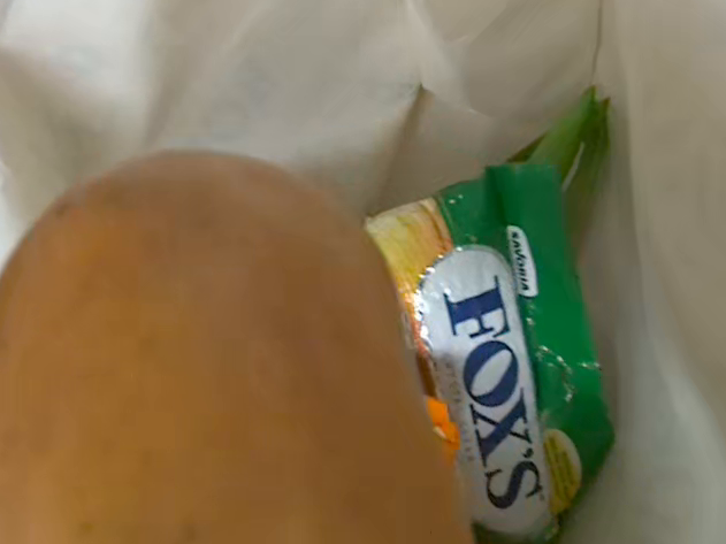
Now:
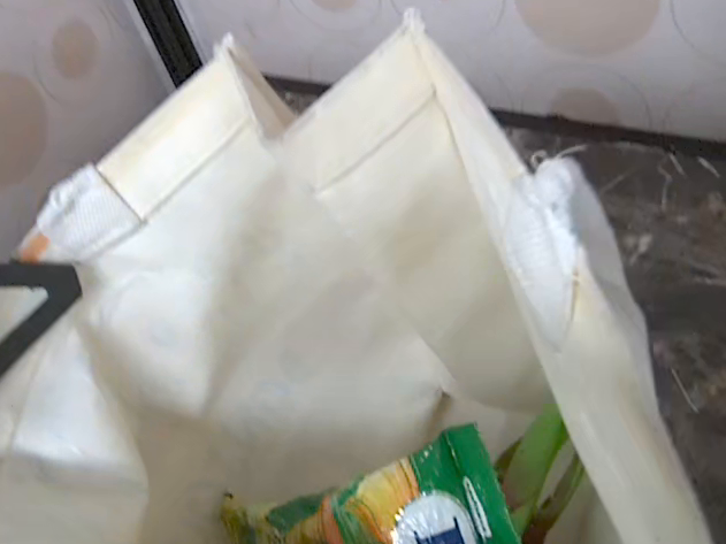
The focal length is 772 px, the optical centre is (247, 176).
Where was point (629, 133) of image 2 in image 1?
out of view
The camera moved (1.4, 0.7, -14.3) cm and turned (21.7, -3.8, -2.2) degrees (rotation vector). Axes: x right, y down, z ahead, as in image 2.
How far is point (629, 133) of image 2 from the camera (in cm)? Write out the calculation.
Same point in image 1: out of view, so can't triangulate
Estimated depth: about 61.2 cm
